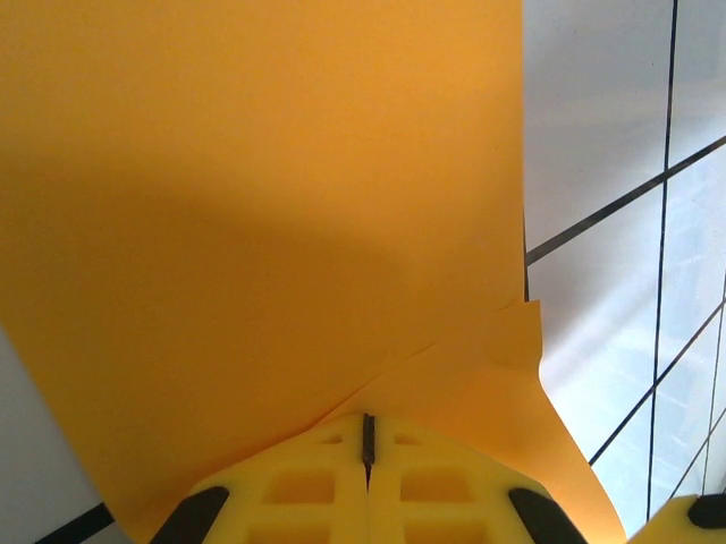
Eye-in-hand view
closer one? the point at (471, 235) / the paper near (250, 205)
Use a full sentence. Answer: The nearer to the camera, of the point at (471, 235) and the paper near (250, 205), is the paper near (250, 205).
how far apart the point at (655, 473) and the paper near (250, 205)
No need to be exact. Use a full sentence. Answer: Measured in 3D, the distance from the point at (655, 473) to the paper near (250, 205) is 265 mm.
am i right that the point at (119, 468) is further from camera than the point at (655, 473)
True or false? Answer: false
